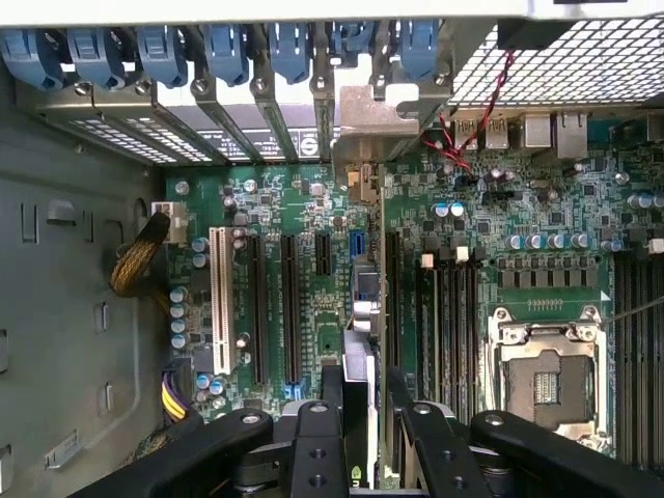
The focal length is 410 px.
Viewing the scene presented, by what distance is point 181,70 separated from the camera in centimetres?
12.9

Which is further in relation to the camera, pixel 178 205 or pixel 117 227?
pixel 178 205

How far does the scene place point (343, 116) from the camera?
0.141 m

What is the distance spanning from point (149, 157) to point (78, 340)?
0.100 meters

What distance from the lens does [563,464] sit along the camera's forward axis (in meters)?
0.086

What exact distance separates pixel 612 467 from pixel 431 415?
43mm

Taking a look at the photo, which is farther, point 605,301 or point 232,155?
point 605,301

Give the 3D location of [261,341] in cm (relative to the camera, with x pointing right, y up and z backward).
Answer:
(-4.3, -5.3, -24.7)

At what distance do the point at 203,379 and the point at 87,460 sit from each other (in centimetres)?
7.4

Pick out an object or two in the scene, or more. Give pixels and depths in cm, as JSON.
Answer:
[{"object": "board", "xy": [436, 260], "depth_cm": 23.7}]

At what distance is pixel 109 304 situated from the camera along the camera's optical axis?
196mm

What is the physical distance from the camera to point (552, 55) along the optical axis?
0.153 m

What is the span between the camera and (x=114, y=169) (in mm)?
202

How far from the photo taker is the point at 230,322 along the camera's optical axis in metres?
0.240

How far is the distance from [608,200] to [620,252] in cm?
3.3

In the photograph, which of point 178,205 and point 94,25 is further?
point 178,205

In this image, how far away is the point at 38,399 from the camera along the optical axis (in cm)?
14.8

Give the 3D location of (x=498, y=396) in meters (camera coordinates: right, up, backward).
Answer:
(0.102, -0.088, -0.250)
